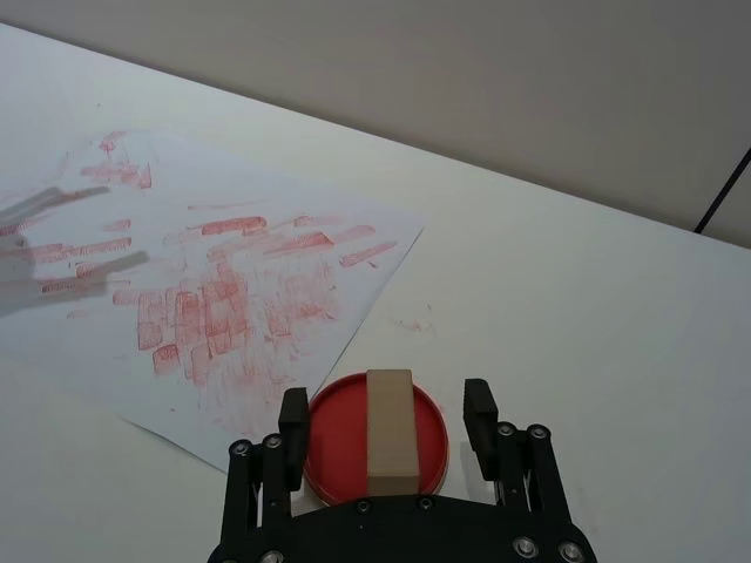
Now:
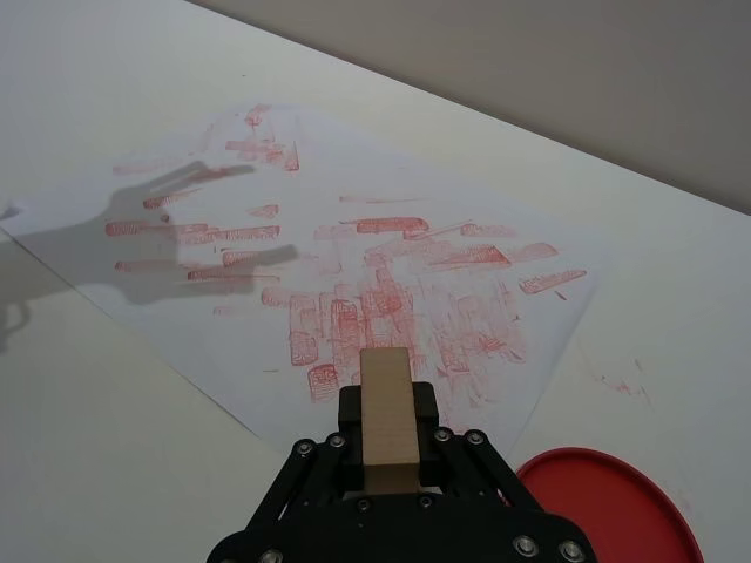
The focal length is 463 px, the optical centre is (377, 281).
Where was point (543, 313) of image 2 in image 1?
[357, 281]
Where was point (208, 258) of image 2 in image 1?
[62, 272]
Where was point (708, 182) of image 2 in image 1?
[506, 161]
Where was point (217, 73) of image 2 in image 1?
[73, 104]
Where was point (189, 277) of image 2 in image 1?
[44, 290]
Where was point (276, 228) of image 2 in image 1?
[128, 239]
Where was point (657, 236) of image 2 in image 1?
[459, 209]
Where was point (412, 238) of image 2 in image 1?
[250, 234]
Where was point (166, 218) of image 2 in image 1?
[21, 243]
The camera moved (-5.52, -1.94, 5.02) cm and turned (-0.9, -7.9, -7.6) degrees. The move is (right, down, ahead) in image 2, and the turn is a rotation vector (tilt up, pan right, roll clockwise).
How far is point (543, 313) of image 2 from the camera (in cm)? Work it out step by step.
In image 1: (357, 281)
Lens distortion: small
Corrected for the turn = (357, 281) rotated by (0.9, 7.9, 7.6) degrees = (421, 275)
Parallax in x = 421 - 543 = -122 px
Pixels from centre = 421 - 377 = 44 px
Depth = (focal length * move right - pixels from centre * move ahead) / parallax = (463 * (-5.52) - 44 * 5.02) / (-122) = (-2555.76 - 220.88) / (-122) = -2776.64 / (-122) = 22.8 cm
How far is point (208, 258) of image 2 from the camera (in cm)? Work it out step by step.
In image 1: (62, 272)
Lens distortion: small
Corrected for the turn = (62, 272) rotated by (0.9, 7.9, 7.6) degrees = (151, 231)
Parallax in x = 151 - 208 = -57 px
Pixels from centre = 151 - 377 = -226 px
Depth = (focal length * move right - pixels from centre * move ahead) / parallax = (463 * (-5.52) - (-226) * 5.02) / (-57) = (-2555.76 - (-1134.52)) / (-57) = -1421.24 / (-57) = 24.9 cm
